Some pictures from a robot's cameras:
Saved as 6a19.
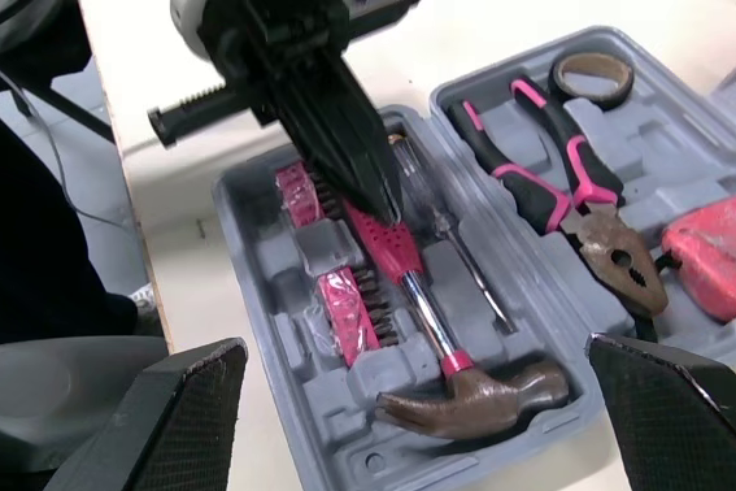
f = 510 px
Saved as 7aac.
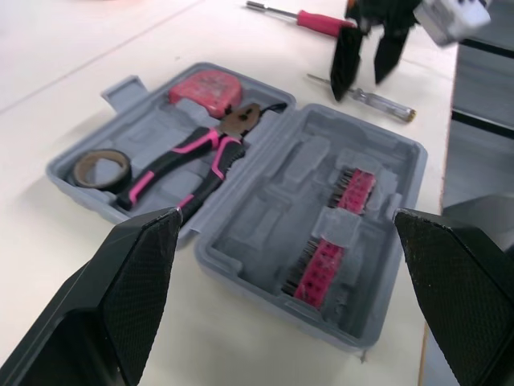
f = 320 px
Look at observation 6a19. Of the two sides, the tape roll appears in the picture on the right.
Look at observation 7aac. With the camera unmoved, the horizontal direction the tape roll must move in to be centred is right.
